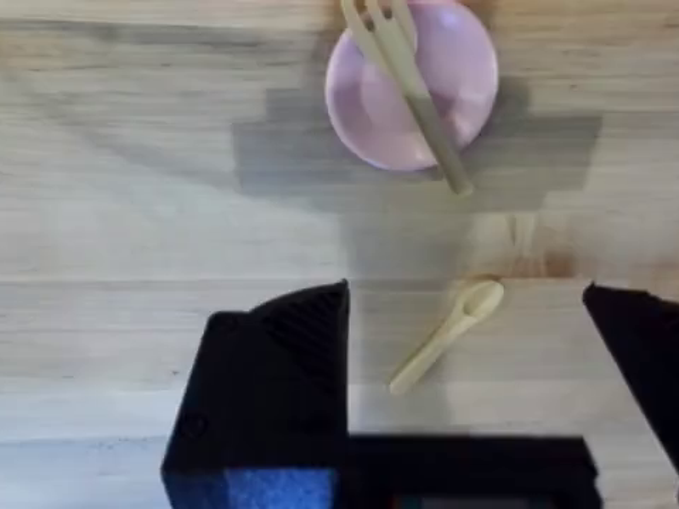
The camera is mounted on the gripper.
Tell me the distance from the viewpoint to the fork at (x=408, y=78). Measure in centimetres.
23.8 centimetres

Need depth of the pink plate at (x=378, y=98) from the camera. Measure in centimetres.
24.4 centimetres

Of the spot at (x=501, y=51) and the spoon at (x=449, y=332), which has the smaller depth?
the spot at (x=501, y=51)

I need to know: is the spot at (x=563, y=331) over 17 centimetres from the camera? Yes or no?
yes

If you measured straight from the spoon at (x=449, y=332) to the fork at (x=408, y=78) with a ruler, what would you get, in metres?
0.167 metres

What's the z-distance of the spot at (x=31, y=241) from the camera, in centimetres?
28.1 centimetres

